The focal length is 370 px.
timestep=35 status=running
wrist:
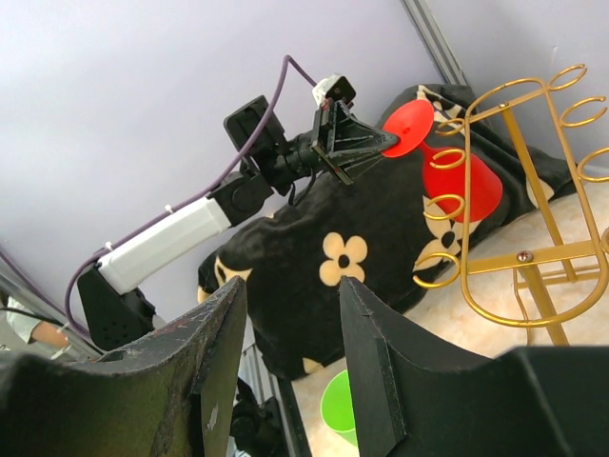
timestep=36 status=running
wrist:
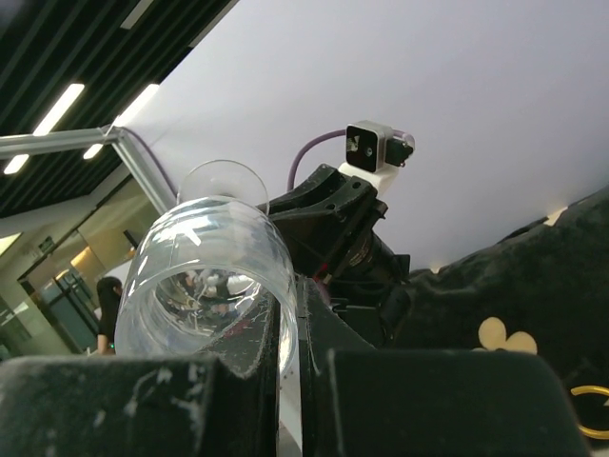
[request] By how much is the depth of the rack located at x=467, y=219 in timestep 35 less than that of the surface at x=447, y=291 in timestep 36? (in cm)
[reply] 36.0 centimetres
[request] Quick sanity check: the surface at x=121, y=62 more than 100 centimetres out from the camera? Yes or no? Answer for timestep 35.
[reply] no
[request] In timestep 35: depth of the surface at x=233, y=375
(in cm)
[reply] 11.3 centimetres
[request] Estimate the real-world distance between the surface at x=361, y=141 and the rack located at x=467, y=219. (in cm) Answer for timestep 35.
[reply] 20.2 centimetres
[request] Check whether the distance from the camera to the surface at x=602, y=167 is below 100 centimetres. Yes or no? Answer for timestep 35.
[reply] yes
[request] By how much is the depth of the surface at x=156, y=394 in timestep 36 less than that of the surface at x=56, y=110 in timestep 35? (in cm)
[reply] 66.5 centimetres
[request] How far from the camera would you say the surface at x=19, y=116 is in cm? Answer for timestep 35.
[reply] 68.7 centimetres
